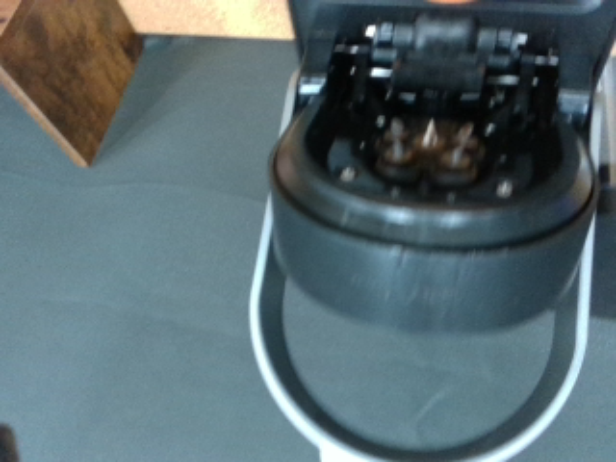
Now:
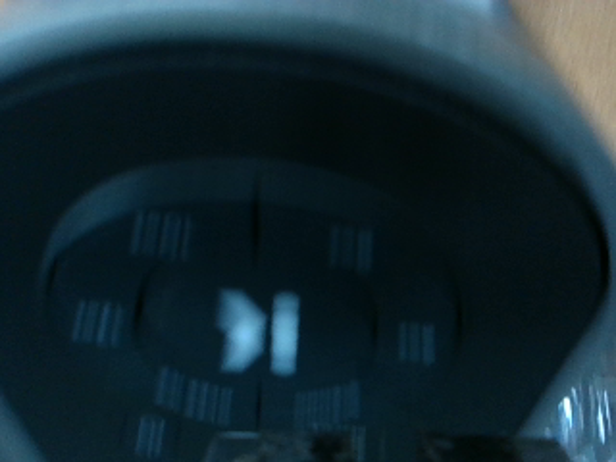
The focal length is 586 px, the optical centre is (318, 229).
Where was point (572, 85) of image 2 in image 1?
out of view
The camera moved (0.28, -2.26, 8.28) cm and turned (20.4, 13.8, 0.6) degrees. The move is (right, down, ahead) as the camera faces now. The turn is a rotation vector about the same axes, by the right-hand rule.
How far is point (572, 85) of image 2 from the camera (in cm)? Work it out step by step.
In image 1: out of view, so can't triangulate
Depth ≈ 39.3 cm
